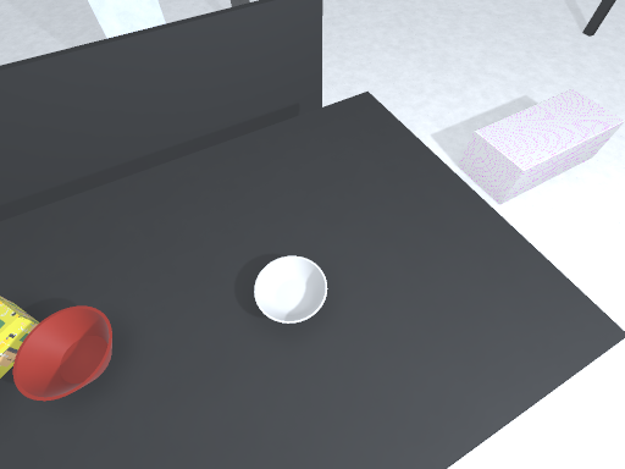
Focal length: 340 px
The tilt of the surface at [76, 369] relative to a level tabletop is 0°.
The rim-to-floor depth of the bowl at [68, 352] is 47 millimetres.
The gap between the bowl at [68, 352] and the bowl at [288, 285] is 193 millimetres.
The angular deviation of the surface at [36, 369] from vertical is 27°.
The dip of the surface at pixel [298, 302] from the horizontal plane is 1°.
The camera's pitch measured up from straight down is 34°.
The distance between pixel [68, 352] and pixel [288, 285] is 329 millimetres.
